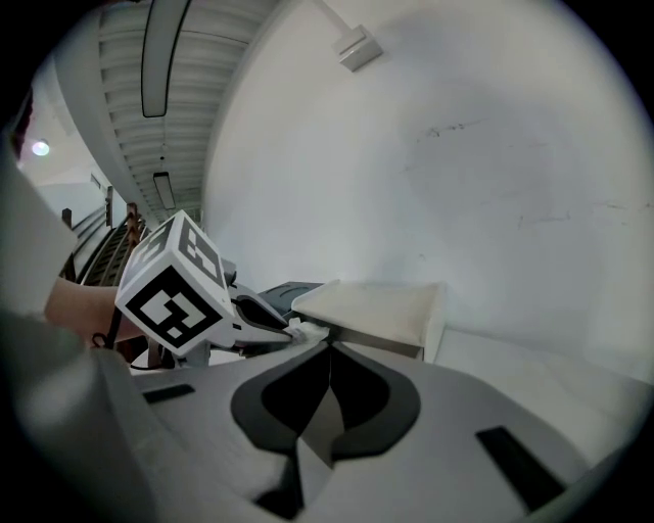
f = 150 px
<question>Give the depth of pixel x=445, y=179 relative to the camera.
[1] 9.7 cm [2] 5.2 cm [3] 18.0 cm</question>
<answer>[3]</answer>
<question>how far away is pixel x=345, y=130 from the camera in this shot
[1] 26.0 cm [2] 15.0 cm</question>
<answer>[1]</answer>
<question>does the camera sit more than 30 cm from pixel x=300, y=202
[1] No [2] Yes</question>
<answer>[2]</answer>
